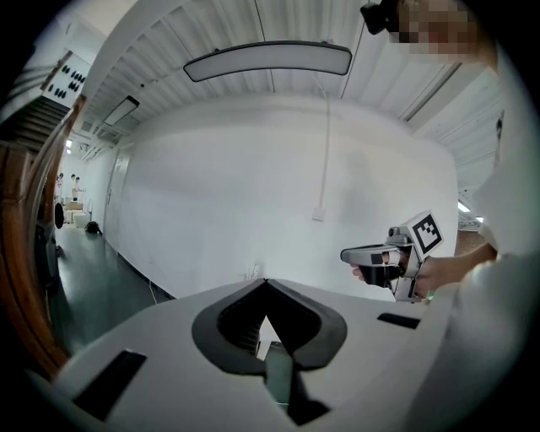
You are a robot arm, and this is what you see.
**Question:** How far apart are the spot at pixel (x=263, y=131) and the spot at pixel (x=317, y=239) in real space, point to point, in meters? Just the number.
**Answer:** 1.103

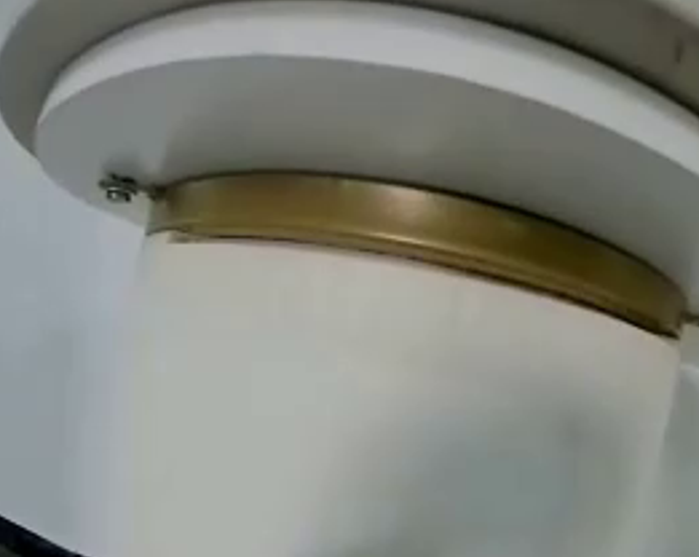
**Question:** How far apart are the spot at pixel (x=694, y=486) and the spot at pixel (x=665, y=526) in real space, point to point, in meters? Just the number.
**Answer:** 0.099

